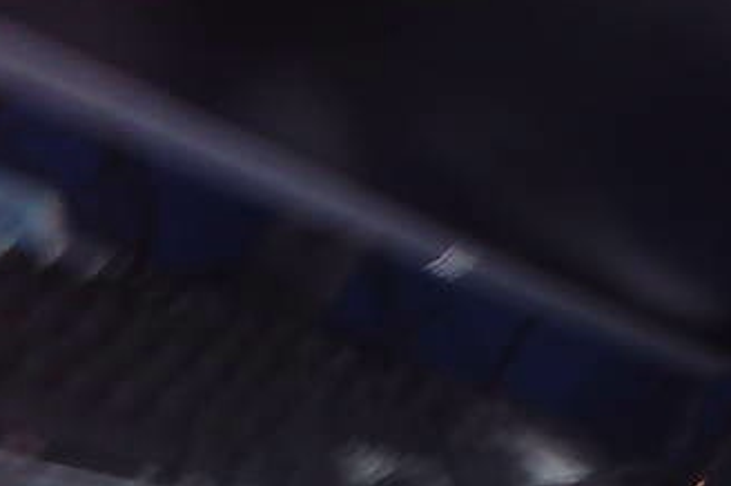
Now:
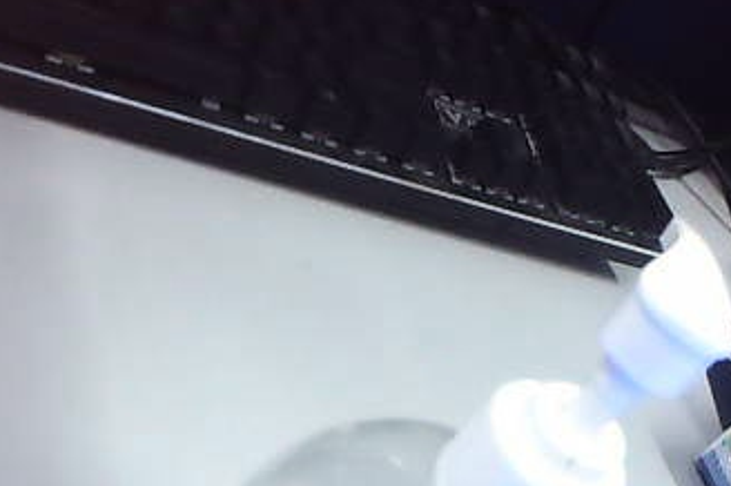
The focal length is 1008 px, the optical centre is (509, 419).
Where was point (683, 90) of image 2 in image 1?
[585, 420]
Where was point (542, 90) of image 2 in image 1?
[451, 437]
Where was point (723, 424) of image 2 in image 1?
out of view
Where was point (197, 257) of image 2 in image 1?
out of view
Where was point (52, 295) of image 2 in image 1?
out of view
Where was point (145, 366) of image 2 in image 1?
out of view
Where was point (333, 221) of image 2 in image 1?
out of view
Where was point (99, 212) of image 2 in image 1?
out of view
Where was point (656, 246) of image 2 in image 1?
out of view
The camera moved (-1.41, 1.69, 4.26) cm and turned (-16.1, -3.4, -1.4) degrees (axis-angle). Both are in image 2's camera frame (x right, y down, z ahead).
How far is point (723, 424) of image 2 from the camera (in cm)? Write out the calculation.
In image 1: out of view, so can't triangulate
Depth by eye ≈ 50.0 cm
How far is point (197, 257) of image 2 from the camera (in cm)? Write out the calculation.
In image 1: out of view, so can't triangulate
Depth by eye ≈ 35.8 cm
